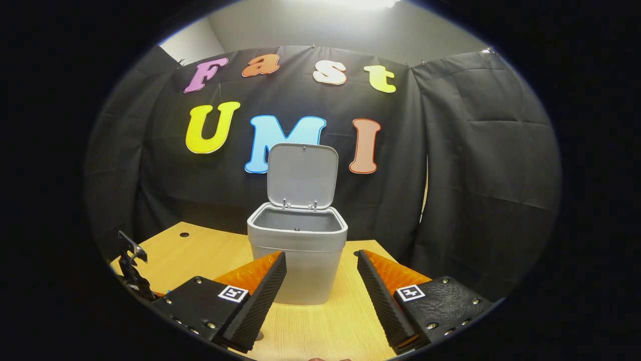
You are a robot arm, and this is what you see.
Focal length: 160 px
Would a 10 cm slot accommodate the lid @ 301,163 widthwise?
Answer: No.
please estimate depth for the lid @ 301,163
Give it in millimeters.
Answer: 426 mm.
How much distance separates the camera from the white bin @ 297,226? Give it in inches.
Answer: 18.3 in.
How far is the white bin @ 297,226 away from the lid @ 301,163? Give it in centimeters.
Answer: 21.3 cm.
